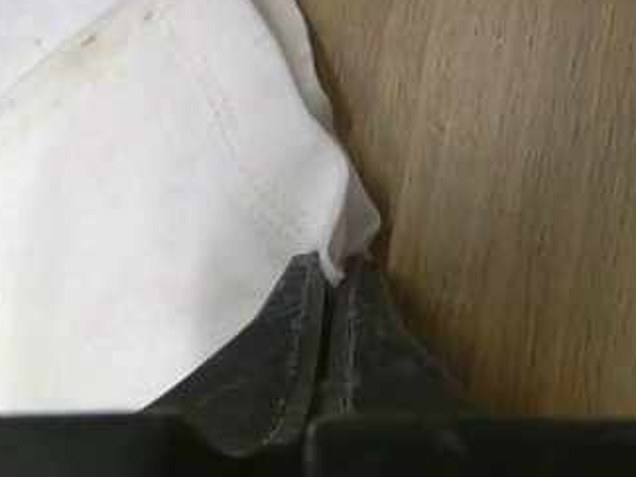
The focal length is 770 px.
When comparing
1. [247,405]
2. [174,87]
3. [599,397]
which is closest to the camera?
[247,405]

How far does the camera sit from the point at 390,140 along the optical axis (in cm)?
15.2

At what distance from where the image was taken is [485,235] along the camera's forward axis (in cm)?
14.6

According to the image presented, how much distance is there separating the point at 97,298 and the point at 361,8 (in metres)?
0.085

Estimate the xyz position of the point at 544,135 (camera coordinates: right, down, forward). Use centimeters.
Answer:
(4.3, -2.0, 14.2)

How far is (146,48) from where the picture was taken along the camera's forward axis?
169 mm

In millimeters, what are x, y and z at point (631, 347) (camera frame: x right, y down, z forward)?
(57, 20, 137)

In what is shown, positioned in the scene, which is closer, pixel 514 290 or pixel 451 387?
pixel 451 387

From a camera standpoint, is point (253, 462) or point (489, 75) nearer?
point (253, 462)

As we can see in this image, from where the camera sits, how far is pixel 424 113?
0.150m

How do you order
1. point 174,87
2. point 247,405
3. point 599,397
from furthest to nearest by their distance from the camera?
point 174,87 → point 599,397 → point 247,405

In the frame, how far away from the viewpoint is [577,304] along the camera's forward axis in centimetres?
14.0

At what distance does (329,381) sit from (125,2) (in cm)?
11.6

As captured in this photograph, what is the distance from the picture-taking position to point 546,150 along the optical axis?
0.466ft

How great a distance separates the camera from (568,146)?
0.141m

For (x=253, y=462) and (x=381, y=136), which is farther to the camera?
(x=381, y=136)

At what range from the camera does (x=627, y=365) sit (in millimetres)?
137

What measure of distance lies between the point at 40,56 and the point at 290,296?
97 mm

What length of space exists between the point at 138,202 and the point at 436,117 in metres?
0.067

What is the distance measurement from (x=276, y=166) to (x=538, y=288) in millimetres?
57

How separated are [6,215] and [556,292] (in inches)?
4.81

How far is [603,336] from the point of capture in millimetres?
139

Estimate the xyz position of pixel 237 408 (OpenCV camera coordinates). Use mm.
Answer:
(-8, 17, 79)
